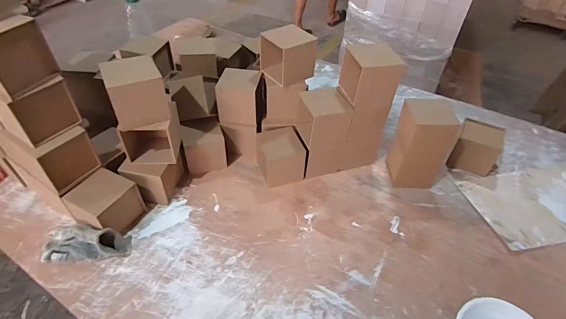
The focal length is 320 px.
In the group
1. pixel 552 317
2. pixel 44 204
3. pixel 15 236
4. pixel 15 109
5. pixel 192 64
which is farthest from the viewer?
pixel 192 64

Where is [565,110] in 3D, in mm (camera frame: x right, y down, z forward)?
(1518, -262, 1744)

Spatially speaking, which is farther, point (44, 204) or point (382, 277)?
point (44, 204)

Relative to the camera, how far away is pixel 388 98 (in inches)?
32.09

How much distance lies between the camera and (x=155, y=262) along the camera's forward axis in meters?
0.72

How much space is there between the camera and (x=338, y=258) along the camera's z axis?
74.8 centimetres

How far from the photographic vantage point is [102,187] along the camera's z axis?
28.43 inches

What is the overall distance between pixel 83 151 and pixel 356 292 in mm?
675

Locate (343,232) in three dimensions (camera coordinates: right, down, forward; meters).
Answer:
(0.149, 0.180, 0.798)

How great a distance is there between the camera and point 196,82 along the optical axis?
870 millimetres

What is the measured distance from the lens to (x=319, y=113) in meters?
0.78

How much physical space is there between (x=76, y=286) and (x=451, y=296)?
789mm

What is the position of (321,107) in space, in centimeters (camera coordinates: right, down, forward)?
(9.5, -12.8, 79.9)

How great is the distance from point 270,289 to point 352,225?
262 millimetres

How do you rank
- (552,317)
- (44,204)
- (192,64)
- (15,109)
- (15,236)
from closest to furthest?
(15,109) → (552,317) → (15,236) → (44,204) → (192,64)

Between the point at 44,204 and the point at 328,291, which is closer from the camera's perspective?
the point at 328,291

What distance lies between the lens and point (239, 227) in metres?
0.80

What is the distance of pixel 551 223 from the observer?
820 millimetres

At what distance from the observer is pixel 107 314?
0.64 m

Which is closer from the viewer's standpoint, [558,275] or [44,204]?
[558,275]

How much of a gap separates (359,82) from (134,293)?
2.219ft

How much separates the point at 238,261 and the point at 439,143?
22.95 inches

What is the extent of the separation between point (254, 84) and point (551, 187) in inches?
34.20
